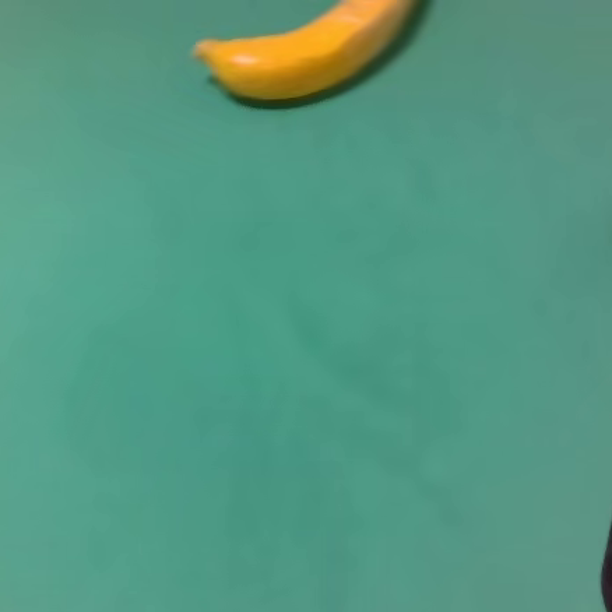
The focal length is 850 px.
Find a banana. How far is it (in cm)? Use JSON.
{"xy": [303, 62], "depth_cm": 48.4}
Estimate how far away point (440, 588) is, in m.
0.351
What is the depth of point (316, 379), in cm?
40.6
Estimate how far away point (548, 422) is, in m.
0.388
